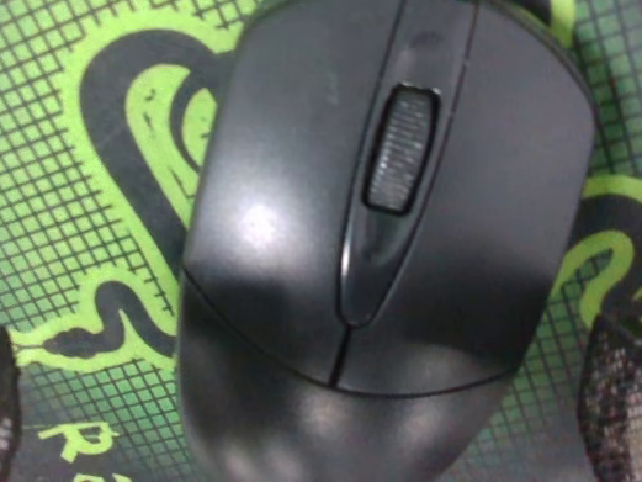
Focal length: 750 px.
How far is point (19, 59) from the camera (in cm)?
14.2
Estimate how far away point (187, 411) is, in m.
0.131
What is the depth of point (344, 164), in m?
0.114
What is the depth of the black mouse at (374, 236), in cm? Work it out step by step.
True size ≈ 5.7 cm
Edge pixels: (198, 193), (554, 280)
Size in pixels = √((554 - 198)² + (280 - 193)²) = 366 px
Depth = focal length · true size / size in pixels = 750 · 5.7 / 366 = 11.7 cm
